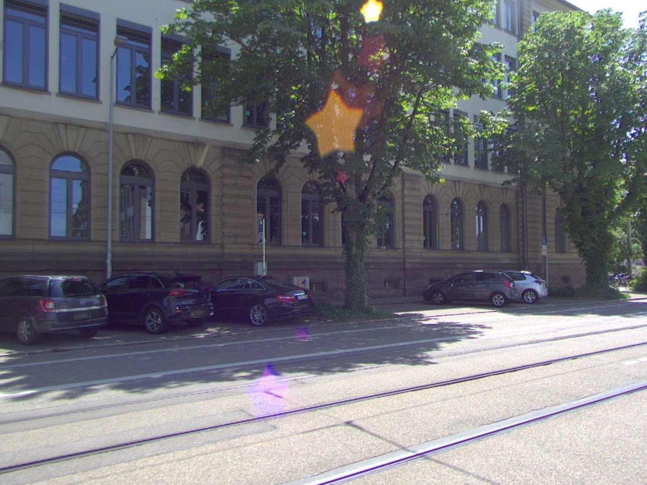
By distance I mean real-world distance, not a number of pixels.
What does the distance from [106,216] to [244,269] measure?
5649 mm

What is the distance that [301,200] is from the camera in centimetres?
2462

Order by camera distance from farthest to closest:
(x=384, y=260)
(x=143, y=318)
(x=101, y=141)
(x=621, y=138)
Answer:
(x=621, y=138) > (x=384, y=260) > (x=101, y=141) > (x=143, y=318)

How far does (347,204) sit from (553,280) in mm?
16898

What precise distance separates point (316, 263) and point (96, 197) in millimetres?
9531

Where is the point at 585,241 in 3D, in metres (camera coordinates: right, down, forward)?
(13.54, -0.05, 25.06)

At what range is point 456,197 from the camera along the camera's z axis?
28624 mm

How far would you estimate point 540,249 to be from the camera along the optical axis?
2675 centimetres

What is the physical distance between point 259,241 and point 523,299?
453 inches

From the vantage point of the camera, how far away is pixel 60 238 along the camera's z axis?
16.3 m

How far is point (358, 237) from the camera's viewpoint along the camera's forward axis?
631 inches

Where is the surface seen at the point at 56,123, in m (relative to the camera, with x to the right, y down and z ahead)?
(-9.01, -3.86, 16.37)

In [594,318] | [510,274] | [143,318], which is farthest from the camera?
[510,274]

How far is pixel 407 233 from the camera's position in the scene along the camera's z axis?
25.4m

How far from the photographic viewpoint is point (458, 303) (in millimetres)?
18442

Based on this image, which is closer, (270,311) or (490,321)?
(490,321)

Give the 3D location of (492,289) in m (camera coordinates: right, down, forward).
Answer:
(6.96, 1.88, 19.95)

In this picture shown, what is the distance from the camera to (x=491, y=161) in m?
30.1

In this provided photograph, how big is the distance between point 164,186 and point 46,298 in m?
8.54

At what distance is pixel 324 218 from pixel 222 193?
17.1ft

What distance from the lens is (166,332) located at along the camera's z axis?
1147cm

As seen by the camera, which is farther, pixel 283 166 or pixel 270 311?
pixel 283 166

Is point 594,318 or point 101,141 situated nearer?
point 594,318
